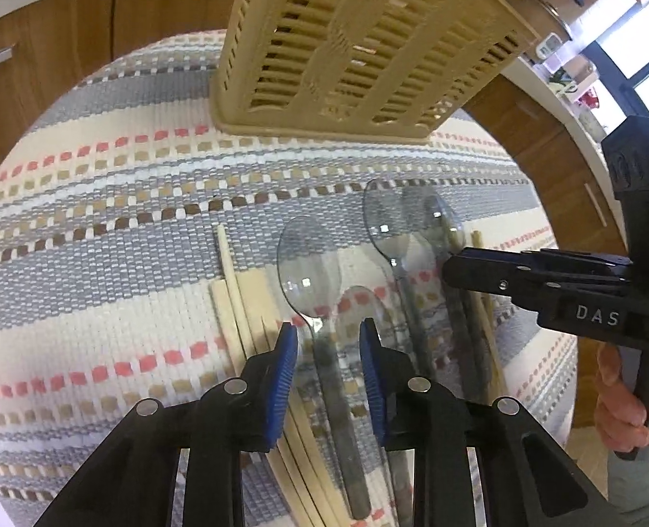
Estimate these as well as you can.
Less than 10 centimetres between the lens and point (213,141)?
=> No.
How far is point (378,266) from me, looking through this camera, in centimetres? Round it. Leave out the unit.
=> 18
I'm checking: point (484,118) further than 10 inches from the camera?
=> Yes.
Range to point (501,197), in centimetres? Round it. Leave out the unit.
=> 27
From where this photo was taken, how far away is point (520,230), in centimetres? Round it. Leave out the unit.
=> 27
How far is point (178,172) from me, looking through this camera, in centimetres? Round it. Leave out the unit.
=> 14
